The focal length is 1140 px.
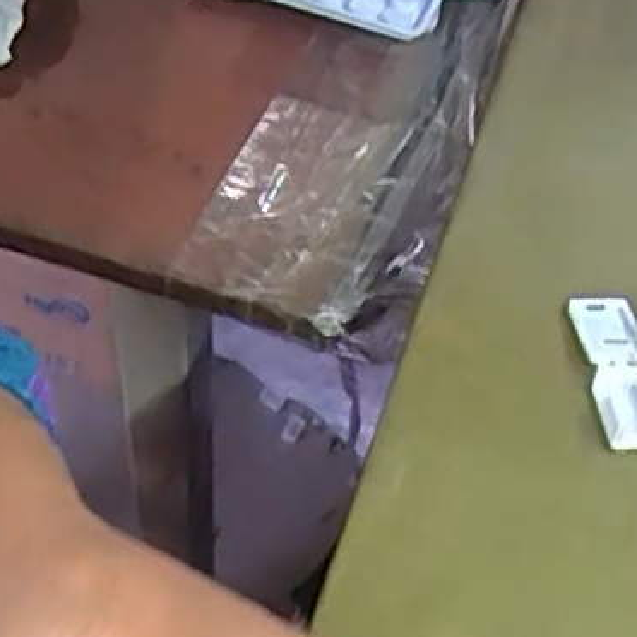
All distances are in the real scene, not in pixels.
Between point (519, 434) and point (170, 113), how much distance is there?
0.221m

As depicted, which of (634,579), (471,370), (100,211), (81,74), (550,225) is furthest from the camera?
(81,74)

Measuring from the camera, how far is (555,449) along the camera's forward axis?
347 millimetres

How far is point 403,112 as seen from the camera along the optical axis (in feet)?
1.589

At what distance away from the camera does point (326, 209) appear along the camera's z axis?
45.4cm

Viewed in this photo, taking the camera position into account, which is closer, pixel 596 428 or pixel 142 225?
pixel 596 428

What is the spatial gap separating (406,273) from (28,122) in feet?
0.568

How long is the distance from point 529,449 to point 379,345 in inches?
3.78

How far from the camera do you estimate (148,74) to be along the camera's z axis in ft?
1.665

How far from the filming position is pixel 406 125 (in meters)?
0.482

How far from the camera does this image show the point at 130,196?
18.10 inches

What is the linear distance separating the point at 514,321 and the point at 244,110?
16.8 centimetres

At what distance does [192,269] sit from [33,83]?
12.5cm

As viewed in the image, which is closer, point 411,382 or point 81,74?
point 411,382

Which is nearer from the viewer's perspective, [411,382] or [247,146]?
[411,382]

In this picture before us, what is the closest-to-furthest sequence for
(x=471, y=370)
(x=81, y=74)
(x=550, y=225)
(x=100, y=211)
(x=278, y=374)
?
(x=471, y=370), (x=550, y=225), (x=100, y=211), (x=81, y=74), (x=278, y=374)

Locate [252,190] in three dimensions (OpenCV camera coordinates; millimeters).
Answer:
(-26, -51, 450)

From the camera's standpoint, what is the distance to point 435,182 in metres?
0.465

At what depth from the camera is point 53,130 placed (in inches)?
18.69

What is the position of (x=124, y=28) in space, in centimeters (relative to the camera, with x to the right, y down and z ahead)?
(-9.2, -13.7, 53.4)

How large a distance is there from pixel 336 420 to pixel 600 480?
0.867 metres

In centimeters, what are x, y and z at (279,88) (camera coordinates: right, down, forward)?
(-1.7, -10.1, 49.5)

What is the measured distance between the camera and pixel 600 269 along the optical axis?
393 millimetres
